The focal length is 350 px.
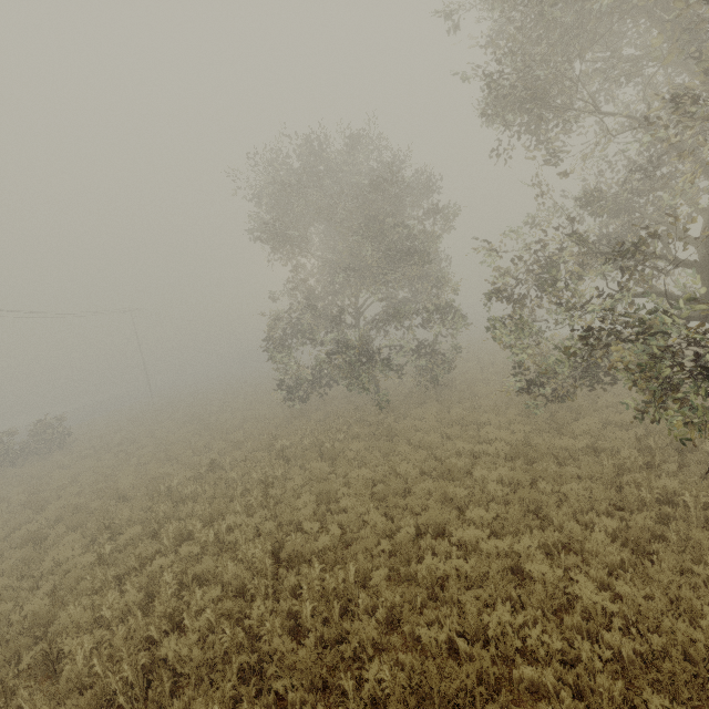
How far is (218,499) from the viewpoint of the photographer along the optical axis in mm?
11172

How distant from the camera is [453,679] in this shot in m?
4.71

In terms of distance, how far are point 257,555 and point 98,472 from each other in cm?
1437

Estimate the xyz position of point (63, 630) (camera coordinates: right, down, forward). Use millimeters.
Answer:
(-5556, 5281, 6773)

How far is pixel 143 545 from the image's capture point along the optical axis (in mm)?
9750

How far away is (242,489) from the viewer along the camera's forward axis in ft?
37.5

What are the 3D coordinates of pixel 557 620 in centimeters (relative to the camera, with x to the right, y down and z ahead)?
(303, 397, 528)

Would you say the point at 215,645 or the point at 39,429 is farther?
the point at 39,429

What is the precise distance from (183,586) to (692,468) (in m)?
11.7

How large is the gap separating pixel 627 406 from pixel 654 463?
1.96 m

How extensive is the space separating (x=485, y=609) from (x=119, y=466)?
1896 centimetres

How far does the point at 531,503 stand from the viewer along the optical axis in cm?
773

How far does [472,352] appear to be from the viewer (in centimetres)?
2880

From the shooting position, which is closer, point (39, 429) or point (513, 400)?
point (513, 400)

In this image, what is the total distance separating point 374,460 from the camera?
12375 millimetres

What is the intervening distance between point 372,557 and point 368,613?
140 cm

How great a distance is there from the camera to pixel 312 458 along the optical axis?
13.4m

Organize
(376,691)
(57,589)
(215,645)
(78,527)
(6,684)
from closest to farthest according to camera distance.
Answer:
1. (376,691)
2. (215,645)
3. (6,684)
4. (57,589)
5. (78,527)

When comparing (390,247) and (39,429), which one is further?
(39,429)

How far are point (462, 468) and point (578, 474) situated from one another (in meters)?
2.94

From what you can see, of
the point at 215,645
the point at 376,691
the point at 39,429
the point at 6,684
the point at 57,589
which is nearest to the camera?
the point at 376,691

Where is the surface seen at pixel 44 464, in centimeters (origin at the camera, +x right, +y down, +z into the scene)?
(-1956, 696, 2239)

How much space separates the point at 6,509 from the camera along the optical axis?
15.5 metres
